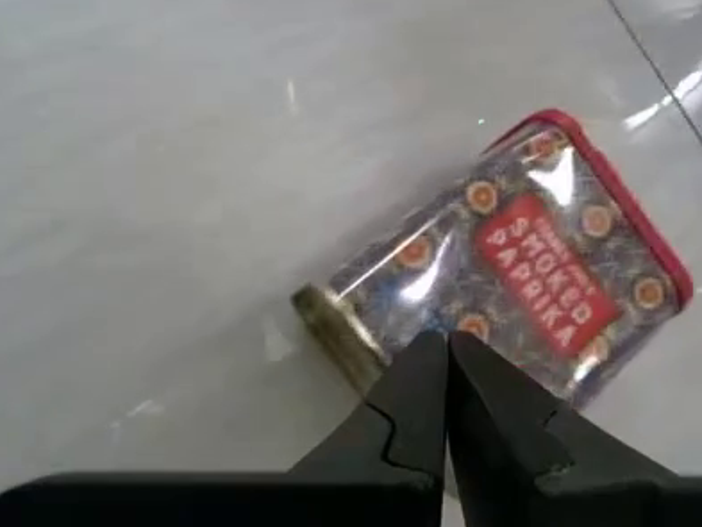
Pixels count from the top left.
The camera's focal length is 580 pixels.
Prompt: From the camera, how far is pixel <9, 429>?
Response: 0.149 metres

Prompt: camera to pixel <204, 443> distance pls
Response: 0.158 metres

Prompt: the depth at pixel <374, 208>?
Response: 0.178 metres

